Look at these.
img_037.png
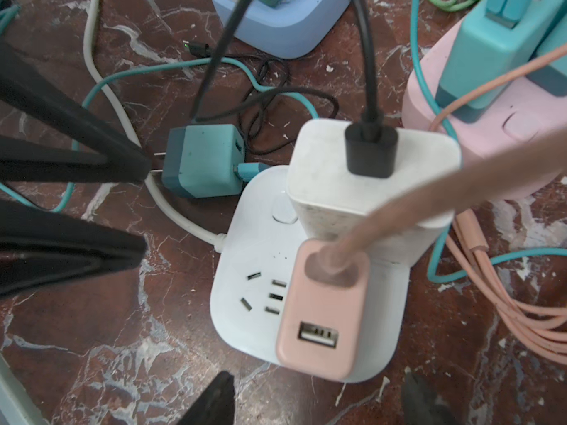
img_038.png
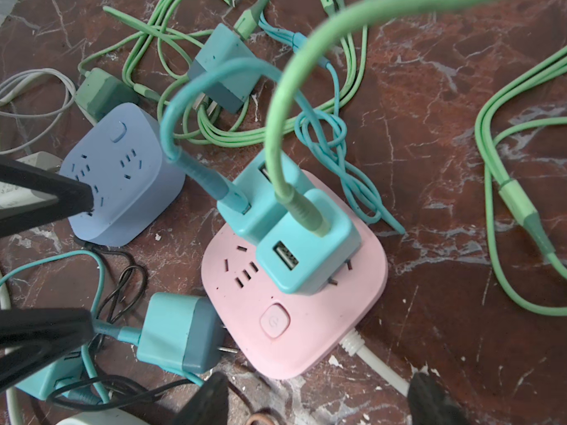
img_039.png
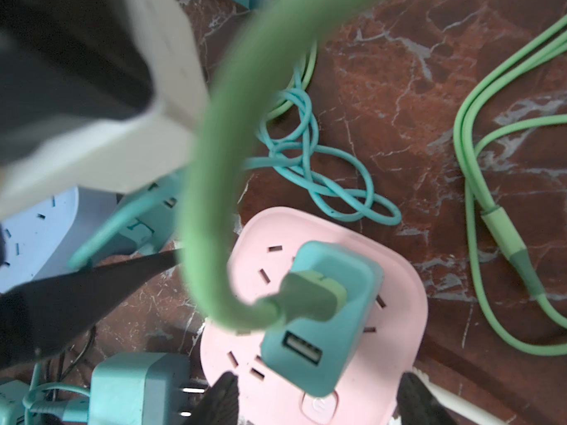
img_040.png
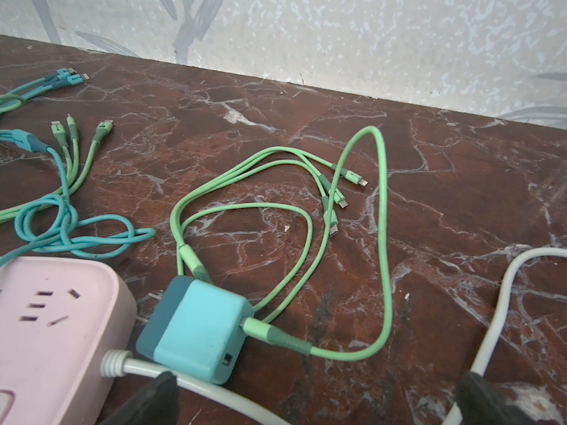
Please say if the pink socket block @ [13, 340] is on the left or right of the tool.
For the pink socket block @ [13, 340], it's left.
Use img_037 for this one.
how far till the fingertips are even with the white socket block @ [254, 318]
It's 4.4cm.
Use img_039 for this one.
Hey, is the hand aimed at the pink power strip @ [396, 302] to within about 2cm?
no
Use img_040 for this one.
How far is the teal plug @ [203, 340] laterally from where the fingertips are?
5.4cm to the left, more or less.
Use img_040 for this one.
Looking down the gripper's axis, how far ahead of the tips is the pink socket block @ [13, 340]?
Close to 3.4cm.
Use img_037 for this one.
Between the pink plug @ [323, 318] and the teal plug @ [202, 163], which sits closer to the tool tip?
That would be the pink plug.
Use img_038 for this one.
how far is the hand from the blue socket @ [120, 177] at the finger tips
My estimate: 21.7cm.
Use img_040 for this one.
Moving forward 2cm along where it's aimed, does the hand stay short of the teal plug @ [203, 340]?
yes
